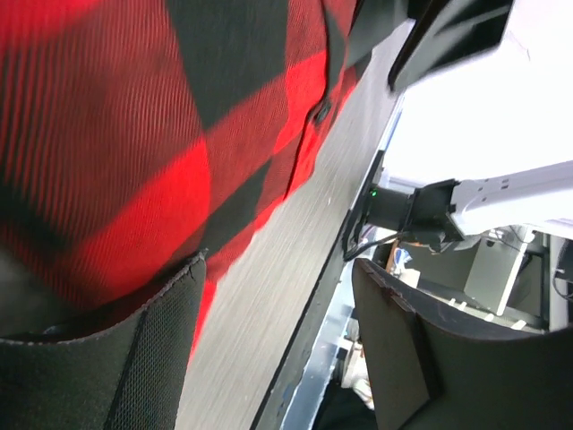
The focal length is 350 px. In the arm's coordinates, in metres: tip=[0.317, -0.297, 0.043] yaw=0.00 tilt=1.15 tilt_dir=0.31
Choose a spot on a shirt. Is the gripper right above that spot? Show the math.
Shirt: pixel (164, 121)
Going straight down, the gripper lands at: (227, 243)
Error right in the picture ~ -0.035 m
Error up in the picture ~ 0.069 m
Picture right, in the arm's axes = (cos(yaw), sin(yaw)) = (cos(0.00), sin(0.00)) = (1.000, 0.000)
Picture up, in the arm's axes = (-sin(yaw), cos(yaw)) = (0.000, 1.000)
Move = error right * picture right + error up * picture up = -0.035 * (1.000, 0.000) + 0.069 * (0.000, 1.000) = (-0.035, 0.069) m
Goal = tip + move = (0.317, -0.297) + (-0.035, 0.069) = (0.282, -0.228) m
Length of the move = sqrt((-0.035)**2 + 0.069**2) = 0.077 m
Lined up (within 0.02 m)? 0.077 >= 0.02, so no
